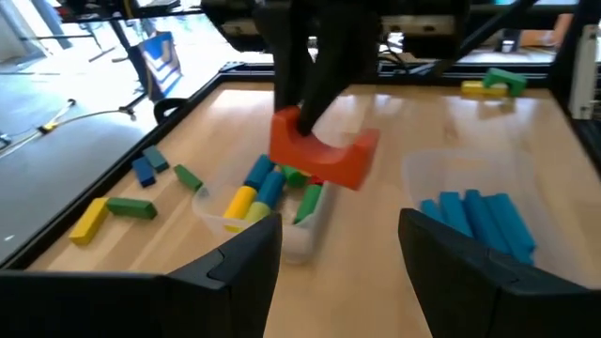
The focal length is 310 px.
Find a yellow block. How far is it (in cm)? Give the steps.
Location: (82, 234)
Edges: (76, 243), (106, 198)
Size in pixels = √((106 − 76)² + (243 − 198)²) = 54 px
Physical size ≈ 7.5 cm
Distance from the camera = focal length × physical size ÷ size in pixels = 310 × 7.5 ÷ 54 = 43.1 cm
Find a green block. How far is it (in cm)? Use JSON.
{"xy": [124, 207], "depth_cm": 44.7}
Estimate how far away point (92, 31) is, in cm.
341.4
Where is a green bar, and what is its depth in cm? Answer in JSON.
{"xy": [305, 210], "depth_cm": 37.7}
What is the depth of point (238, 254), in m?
0.07
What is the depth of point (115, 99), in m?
3.02
